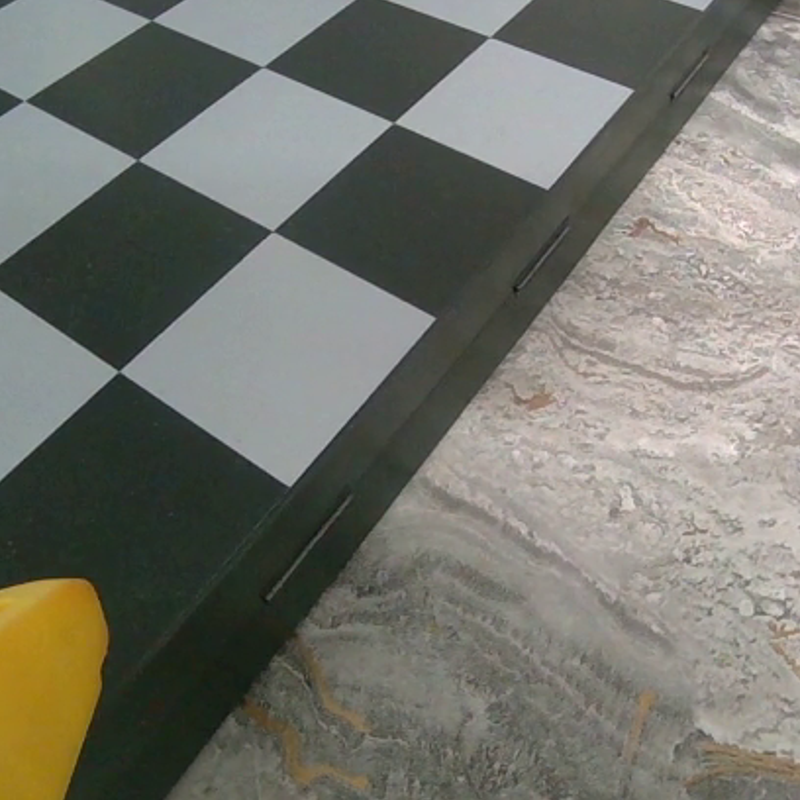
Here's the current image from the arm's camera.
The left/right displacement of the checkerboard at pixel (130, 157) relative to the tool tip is 3.1 inches to the left.
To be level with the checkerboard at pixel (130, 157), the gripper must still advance 3.9 inches.
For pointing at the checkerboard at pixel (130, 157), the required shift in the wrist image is up.
